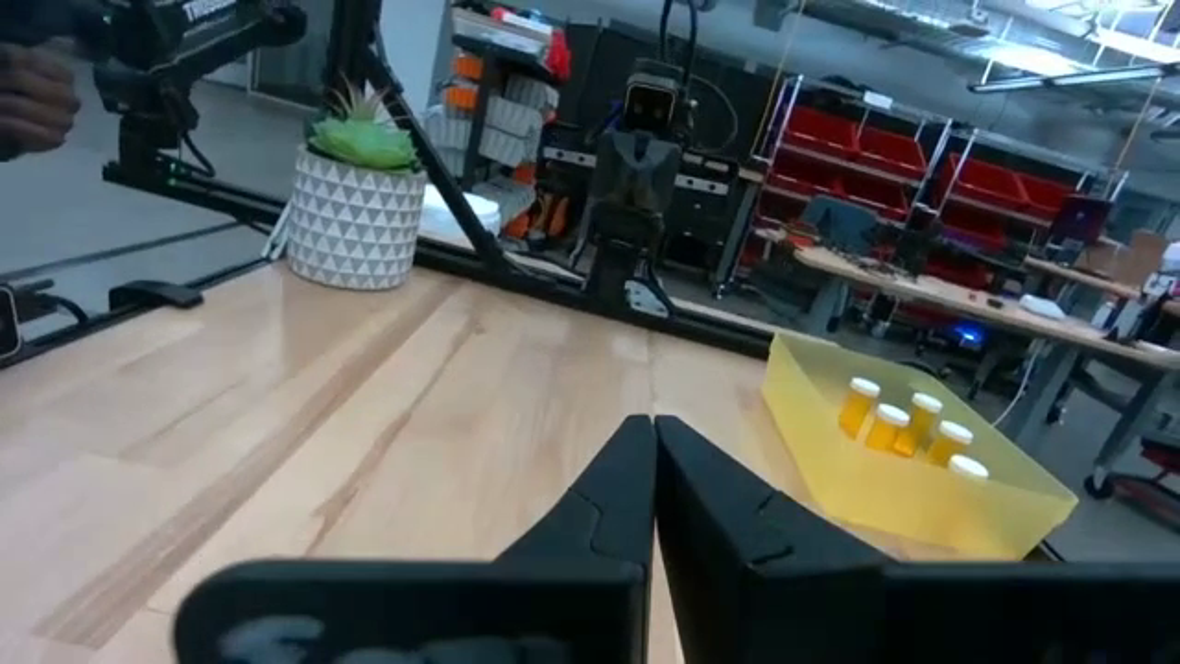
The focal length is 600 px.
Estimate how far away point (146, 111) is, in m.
0.686
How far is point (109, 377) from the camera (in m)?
0.379
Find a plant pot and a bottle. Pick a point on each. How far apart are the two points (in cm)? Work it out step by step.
Plant pot: pixel (354, 211), depth ≈ 58.3 cm
Bottle: pixel (861, 388), depth ≈ 57.1 cm
Offset in the image plane ≈ 52.0 cm
Depth offset = 58.3 − 57.1 = 1.2 cm
Total distance = √(offset in the image plane² + depth offset²) = √(52.0² + 1.2²) = 52.0 cm
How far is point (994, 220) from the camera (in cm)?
422.4
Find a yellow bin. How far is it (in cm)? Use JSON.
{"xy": [895, 495], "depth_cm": 44.0}
